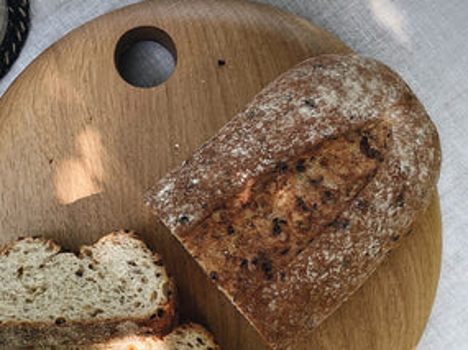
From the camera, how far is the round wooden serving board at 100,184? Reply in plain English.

From where the picture was taken, the round wooden serving board at 100,184 is about 66.4 centimetres away.

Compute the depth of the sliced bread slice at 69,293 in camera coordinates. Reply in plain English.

The sliced bread slice at 69,293 is at a depth of 64.0 centimetres.

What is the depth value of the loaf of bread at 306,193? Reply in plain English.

The camera is separated from the loaf of bread at 306,193 by 60.8 centimetres.

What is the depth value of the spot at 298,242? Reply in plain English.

The spot at 298,242 is at a depth of 60.9 centimetres.

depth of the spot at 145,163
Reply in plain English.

The camera is separated from the spot at 145,163 by 66.2 centimetres.

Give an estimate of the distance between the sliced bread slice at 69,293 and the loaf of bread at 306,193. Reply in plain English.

The real-world distance between the sliced bread slice at 69,293 and the loaf of bread at 306,193 is approximately 14.5 centimetres.

